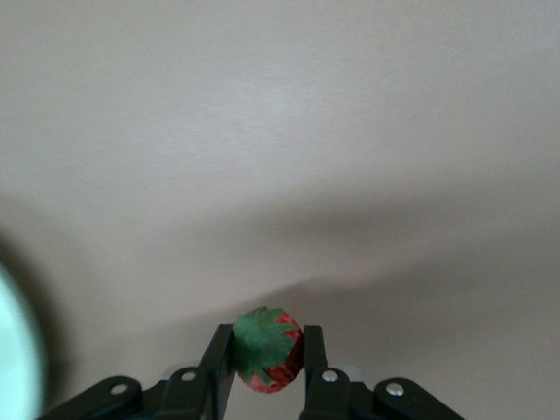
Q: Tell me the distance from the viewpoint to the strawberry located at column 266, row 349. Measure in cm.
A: 14.5 cm
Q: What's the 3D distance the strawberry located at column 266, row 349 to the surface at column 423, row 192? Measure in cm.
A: 12.8 cm
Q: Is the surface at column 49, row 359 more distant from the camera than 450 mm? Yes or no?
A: no
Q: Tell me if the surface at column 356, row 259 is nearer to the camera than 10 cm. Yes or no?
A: no
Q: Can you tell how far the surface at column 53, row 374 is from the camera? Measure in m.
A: 0.234 m
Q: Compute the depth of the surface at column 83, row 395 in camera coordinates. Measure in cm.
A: 10.8 cm
